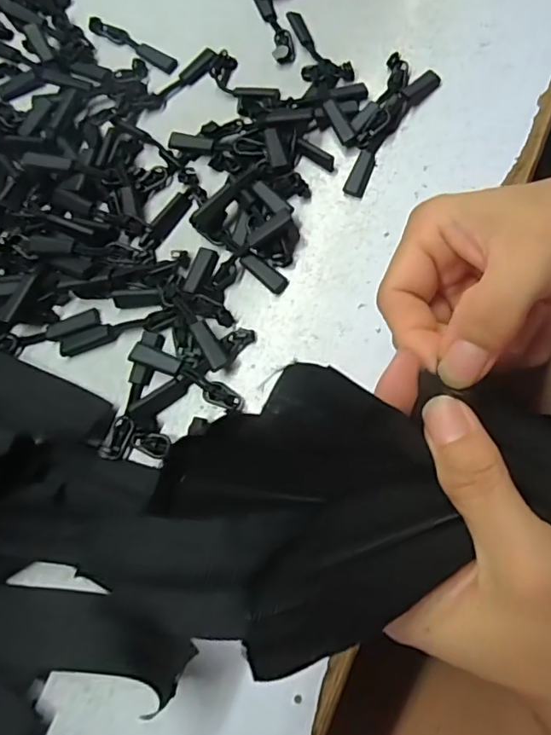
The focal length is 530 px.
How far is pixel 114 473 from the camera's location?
0.260m

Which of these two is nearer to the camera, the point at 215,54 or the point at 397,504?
the point at 397,504

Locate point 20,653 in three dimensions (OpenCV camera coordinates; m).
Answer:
(-0.090, 0.102, 0.256)

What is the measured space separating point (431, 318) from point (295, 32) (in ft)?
0.629

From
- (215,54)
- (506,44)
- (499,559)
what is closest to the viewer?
(499,559)

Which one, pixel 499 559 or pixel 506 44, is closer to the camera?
pixel 499 559

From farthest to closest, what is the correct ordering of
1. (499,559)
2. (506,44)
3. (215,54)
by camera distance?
(215,54)
(506,44)
(499,559)

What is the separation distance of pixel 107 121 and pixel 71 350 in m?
0.118

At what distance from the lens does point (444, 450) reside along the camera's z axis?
0.543 feet

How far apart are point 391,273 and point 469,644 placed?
114 millimetres

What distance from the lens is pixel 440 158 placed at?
0.242 metres

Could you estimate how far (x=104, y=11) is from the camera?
0.297 meters

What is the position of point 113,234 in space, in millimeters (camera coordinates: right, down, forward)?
(-75, -68, 267)

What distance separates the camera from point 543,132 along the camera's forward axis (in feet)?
0.755

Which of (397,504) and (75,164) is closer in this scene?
(397,504)

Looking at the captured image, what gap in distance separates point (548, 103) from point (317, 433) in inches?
8.46

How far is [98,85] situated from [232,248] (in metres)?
0.131

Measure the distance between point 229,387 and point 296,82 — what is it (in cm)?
16.5

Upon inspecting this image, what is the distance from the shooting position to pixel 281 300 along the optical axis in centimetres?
25.4

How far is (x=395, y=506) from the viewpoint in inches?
6.11

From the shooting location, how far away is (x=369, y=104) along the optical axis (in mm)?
248

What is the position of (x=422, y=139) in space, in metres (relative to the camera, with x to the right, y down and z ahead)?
(0.075, -0.118, 0.245)

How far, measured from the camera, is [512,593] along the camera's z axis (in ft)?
0.490
